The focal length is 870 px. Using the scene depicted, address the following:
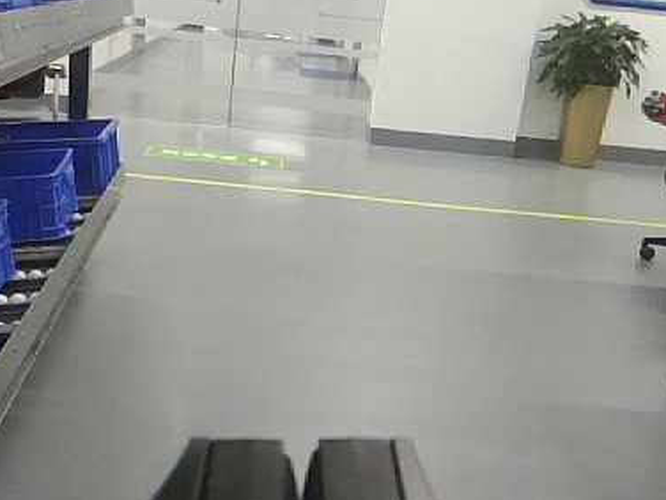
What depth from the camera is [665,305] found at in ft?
10.445

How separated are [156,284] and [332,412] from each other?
928mm

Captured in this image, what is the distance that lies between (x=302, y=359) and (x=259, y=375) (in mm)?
169

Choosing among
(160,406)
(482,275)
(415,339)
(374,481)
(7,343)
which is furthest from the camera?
(482,275)

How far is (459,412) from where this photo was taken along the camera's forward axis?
2.208 metres

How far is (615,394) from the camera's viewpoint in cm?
241.4

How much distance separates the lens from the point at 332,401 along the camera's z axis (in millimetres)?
2174

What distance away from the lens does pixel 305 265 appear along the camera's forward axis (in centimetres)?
316.4

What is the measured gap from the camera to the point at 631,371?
101.95 inches

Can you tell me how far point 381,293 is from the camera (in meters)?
2.966

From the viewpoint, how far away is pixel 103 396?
6.713 ft

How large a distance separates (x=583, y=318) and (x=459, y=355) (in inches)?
25.04

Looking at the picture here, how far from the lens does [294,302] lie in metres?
2.795

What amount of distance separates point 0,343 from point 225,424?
66.3 cm

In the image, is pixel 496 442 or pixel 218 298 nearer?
pixel 496 442

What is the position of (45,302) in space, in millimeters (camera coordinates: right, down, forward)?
(-570, 104, 1696)

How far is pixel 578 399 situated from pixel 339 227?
154.6 cm

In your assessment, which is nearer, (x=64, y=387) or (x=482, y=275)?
(x=64, y=387)

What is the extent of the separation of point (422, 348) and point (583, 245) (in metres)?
1.555

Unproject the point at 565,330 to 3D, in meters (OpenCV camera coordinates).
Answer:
(0.745, 0.258, 2.832)

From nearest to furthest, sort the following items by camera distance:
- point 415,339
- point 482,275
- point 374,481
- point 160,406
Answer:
point 374,481 → point 160,406 → point 415,339 → point 482,275

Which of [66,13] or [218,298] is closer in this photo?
[66,13]

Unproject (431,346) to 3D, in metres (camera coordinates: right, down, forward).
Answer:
(0.290, 0.285, 2.575)
